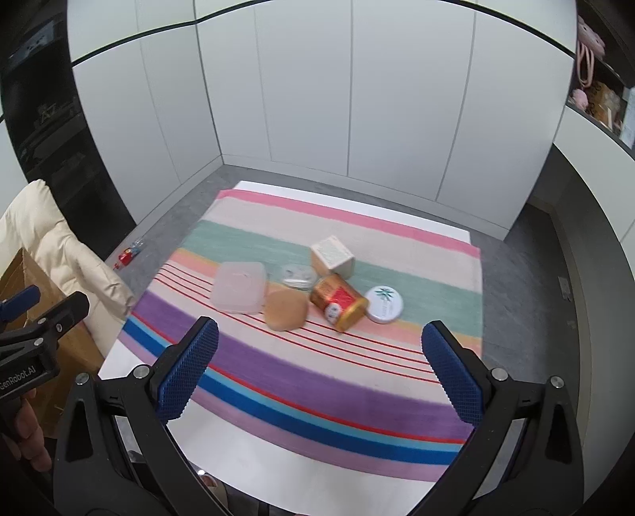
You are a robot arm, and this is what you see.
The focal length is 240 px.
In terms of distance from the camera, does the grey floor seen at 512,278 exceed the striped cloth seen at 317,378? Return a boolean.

true

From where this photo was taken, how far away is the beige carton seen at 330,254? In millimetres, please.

Looks like 345 millimetres.

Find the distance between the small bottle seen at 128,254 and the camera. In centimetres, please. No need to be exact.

97 centimetres, roughly.

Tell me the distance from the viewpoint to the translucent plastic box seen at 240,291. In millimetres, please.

338 millimetres, roughly.

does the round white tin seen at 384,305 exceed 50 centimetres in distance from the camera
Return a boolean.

false

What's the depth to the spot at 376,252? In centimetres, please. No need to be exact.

That's 41 centimetres.

